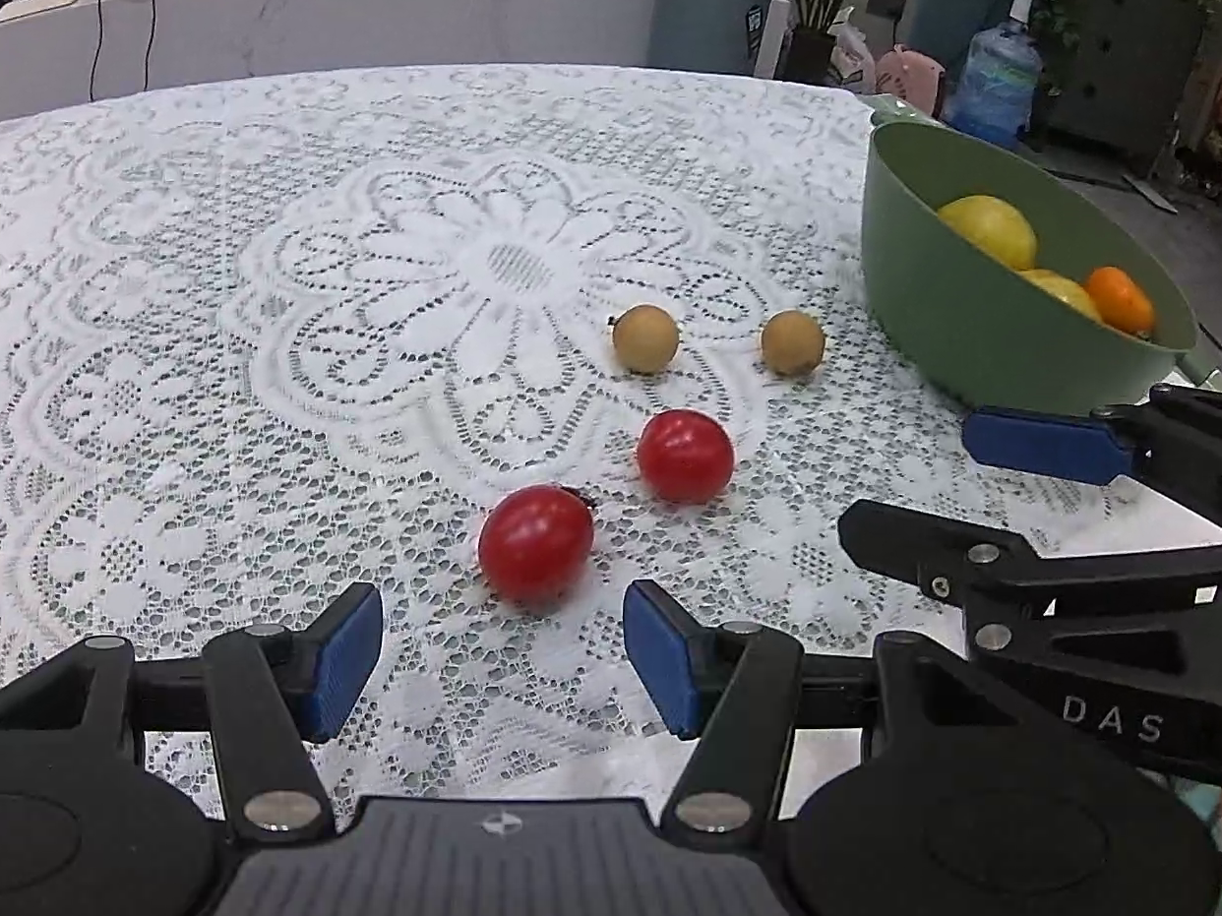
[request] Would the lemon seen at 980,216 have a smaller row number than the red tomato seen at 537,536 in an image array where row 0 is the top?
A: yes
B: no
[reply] A: yes
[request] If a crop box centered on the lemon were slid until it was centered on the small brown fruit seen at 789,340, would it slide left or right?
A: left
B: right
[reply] A: left
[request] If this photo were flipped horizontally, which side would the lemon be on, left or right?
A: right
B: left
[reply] B: left
